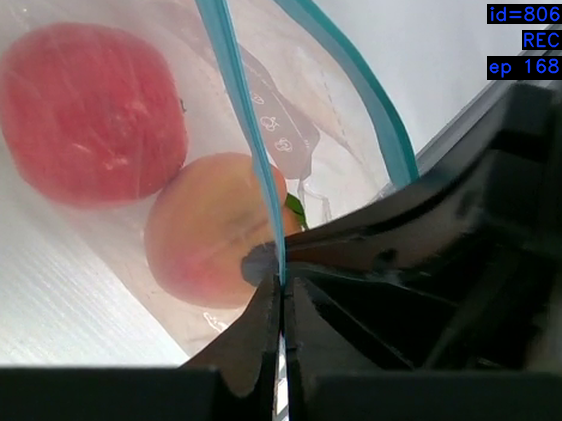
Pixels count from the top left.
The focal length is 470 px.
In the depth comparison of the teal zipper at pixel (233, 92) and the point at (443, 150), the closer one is the teal zipper at pixel (233, 92).
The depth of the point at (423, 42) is 368 mm.
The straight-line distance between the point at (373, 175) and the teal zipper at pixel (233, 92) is 137 mm.
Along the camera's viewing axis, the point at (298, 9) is 305 mm out.
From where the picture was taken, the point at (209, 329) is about 309 mm away.
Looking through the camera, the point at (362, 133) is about 355 mm away.
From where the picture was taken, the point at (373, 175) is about 369 mm away.
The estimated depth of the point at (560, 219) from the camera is 93 mm.
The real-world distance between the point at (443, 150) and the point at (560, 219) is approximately 325 mm.
